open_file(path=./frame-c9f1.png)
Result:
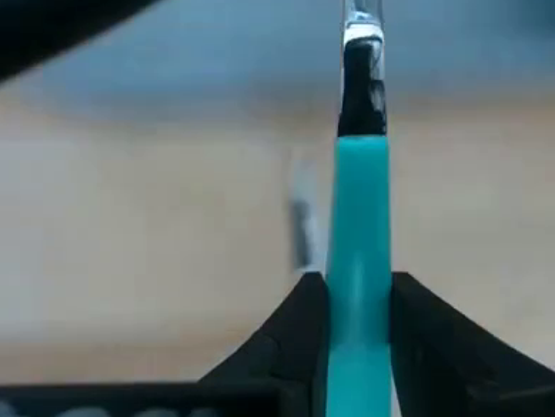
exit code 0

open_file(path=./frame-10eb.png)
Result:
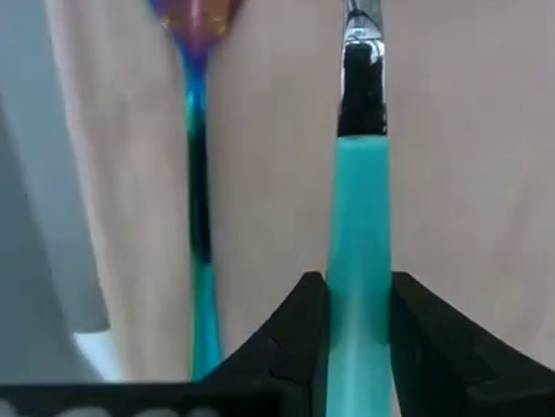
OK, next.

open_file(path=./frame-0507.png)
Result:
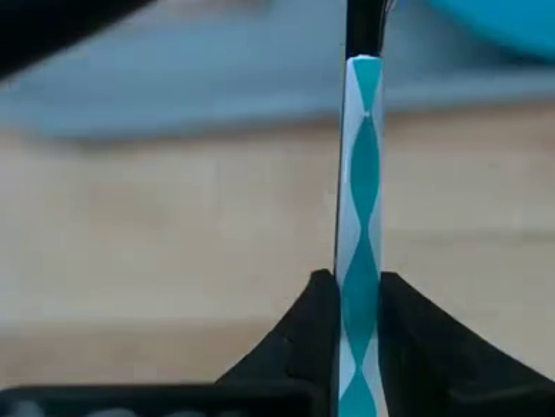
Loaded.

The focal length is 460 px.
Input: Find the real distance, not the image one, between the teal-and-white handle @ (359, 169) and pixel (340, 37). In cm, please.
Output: 16cm
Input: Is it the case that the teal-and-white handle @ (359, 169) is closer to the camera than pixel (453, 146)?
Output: Yes
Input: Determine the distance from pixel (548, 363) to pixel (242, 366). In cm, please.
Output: 23cm
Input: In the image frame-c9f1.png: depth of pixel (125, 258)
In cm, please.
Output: 21cm
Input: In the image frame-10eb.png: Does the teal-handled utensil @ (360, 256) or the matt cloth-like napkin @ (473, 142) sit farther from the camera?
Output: The matt cloth-like napkin
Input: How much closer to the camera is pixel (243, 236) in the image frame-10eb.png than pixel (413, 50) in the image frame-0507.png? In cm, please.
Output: 9cm
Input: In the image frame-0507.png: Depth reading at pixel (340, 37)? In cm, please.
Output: 24cm
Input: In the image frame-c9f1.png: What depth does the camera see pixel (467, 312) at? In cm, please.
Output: 22cm
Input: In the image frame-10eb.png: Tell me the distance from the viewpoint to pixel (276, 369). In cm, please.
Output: 6cm
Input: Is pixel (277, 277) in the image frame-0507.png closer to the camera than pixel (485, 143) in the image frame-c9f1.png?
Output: No
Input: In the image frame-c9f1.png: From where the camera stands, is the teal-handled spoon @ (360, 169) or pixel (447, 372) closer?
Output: Pixel (447, 372)
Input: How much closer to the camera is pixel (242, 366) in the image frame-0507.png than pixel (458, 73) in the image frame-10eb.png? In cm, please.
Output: 6cm
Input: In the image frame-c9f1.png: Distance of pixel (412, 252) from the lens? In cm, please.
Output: 21cm
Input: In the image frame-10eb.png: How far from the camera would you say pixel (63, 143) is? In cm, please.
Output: 14cm
